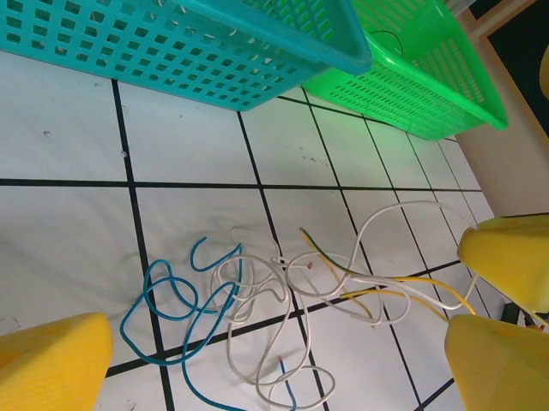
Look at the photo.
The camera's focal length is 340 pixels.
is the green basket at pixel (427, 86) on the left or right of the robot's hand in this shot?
Right.
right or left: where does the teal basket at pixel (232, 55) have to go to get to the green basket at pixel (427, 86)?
Right.
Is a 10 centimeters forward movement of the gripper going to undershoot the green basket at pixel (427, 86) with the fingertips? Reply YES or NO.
YES.
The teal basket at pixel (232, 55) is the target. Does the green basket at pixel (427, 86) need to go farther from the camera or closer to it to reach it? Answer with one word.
Closer.
